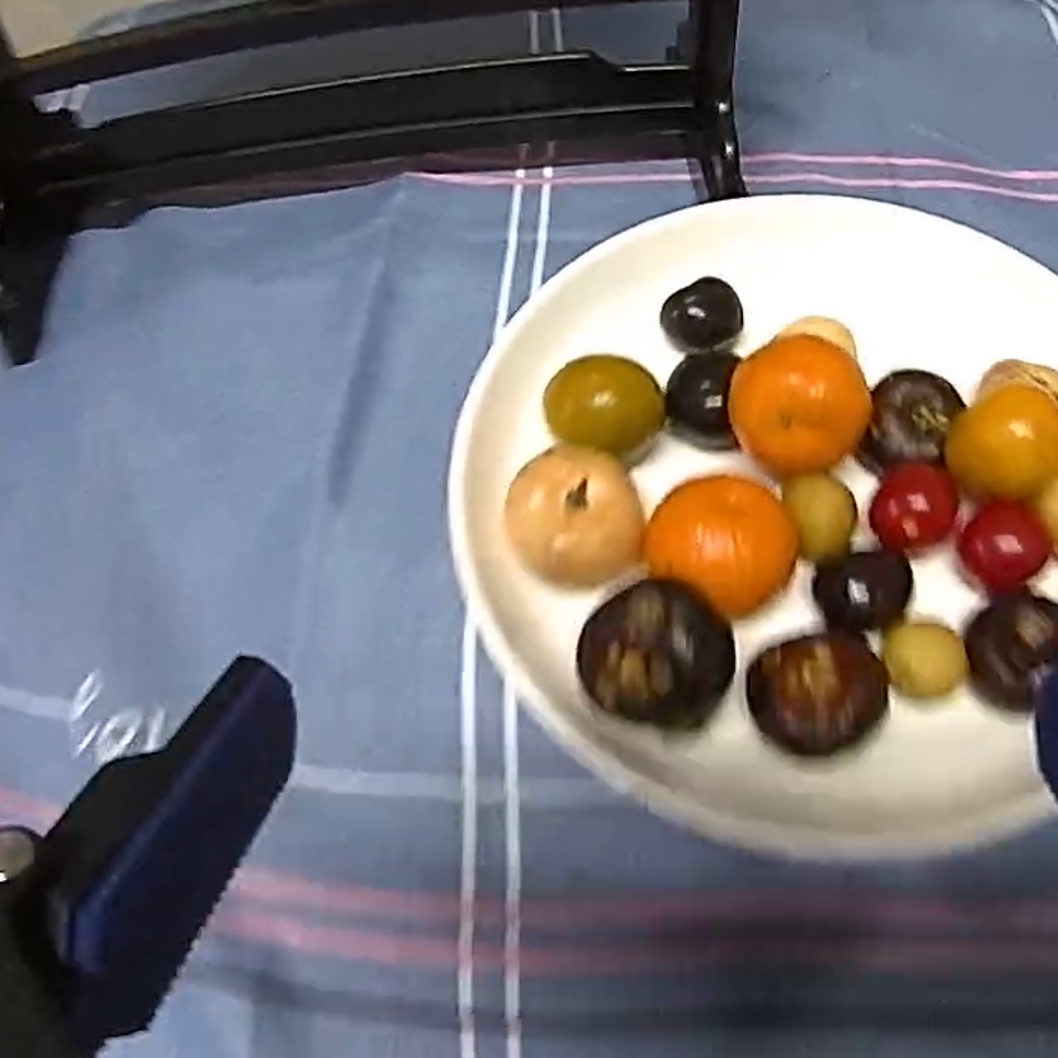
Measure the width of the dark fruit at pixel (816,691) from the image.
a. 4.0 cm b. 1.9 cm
a.
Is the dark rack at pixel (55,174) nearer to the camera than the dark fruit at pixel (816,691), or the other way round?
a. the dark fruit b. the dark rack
a.
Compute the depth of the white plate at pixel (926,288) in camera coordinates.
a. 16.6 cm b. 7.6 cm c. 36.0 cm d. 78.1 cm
c.
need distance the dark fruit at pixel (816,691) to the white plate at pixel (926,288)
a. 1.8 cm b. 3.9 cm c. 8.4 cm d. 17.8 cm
d.
